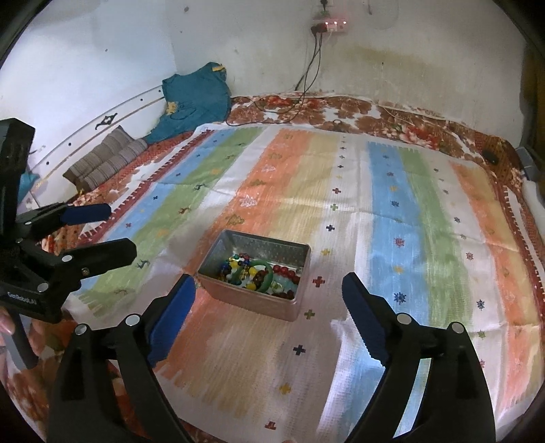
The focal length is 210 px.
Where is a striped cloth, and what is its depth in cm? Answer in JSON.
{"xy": [413, 219], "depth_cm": 38.1}
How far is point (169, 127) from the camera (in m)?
0.840
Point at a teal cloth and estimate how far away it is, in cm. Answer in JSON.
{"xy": [201, 94], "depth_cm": 92.6}
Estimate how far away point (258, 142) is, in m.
0.669
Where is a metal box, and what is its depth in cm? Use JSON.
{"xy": [290, 254], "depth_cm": 31.4}
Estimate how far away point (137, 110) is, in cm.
86.0
